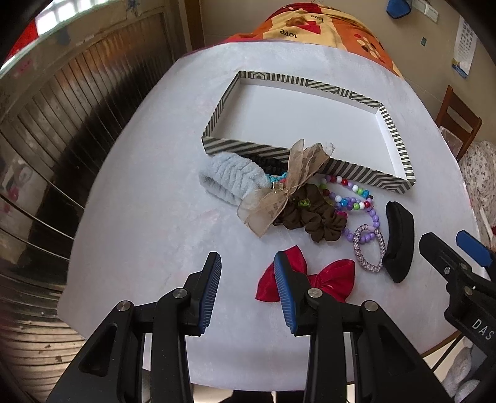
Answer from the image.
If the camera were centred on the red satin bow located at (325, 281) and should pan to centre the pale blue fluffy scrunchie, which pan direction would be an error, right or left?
right
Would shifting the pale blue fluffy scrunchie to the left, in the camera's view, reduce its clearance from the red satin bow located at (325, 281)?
no
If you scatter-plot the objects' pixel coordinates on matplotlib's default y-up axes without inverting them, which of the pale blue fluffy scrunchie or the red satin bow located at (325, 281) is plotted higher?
the red satin bow
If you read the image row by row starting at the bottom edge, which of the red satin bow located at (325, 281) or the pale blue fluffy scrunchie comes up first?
the red satin bow
